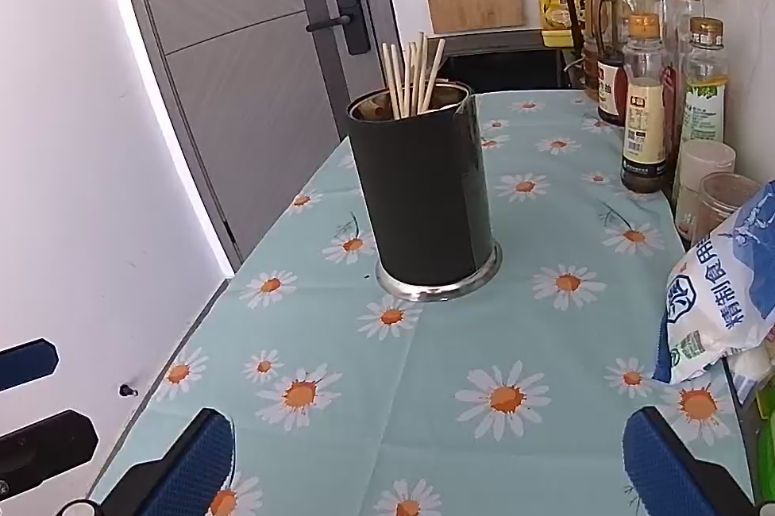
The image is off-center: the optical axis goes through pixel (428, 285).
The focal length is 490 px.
so where's the black holder cup relative to the camera? x, y, z please, in mm, axes x right, y down, z forward. (-4, -84, 354)
